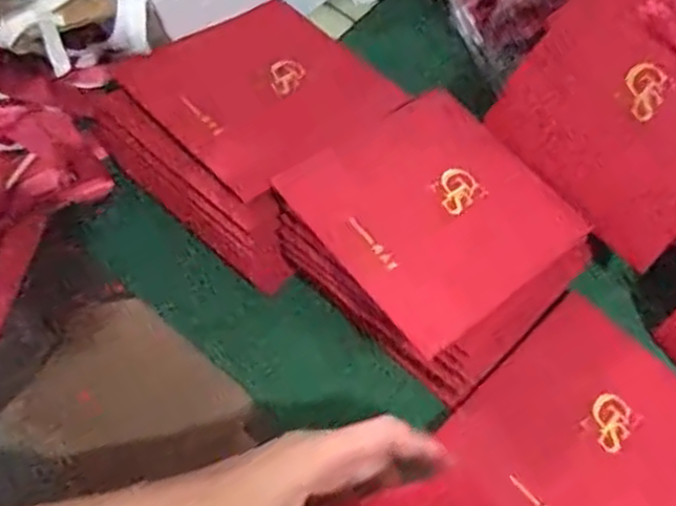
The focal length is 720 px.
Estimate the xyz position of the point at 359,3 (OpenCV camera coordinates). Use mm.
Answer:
(18, -201, 575)

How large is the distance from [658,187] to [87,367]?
1.225ft

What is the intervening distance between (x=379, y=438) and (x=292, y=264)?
0.119 metres

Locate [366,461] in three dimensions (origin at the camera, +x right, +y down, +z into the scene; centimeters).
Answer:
(1.6, 10.8, 38.3)

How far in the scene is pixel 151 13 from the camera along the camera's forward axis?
1.528 feet

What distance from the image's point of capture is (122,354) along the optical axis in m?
0.485

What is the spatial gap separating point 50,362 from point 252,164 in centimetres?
18.3

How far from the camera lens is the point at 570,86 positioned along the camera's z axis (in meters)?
0.428

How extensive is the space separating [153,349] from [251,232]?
107 millimetres

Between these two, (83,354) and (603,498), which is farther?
(83,354)

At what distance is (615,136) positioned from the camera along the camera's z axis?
42.4cm

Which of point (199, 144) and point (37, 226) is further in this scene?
point (37, 226)

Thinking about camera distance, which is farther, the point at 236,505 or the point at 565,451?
the point at 565,451

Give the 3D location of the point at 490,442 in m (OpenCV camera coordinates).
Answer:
(0.089, 0.109, 0.417)

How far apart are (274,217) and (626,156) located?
21.6 centimetres

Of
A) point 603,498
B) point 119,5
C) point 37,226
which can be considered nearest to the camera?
point 603,498

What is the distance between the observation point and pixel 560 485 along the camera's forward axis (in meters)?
0.408

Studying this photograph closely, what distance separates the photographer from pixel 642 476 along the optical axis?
405 mm

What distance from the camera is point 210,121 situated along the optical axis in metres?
0.450

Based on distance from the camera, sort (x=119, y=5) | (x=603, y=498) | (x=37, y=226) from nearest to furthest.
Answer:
(x=603, y=498), (x=119, y=5), (x=37, y=226)

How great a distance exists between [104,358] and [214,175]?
14.2cm

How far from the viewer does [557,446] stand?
16.39 inches

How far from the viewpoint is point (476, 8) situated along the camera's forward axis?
53.7 centimetres
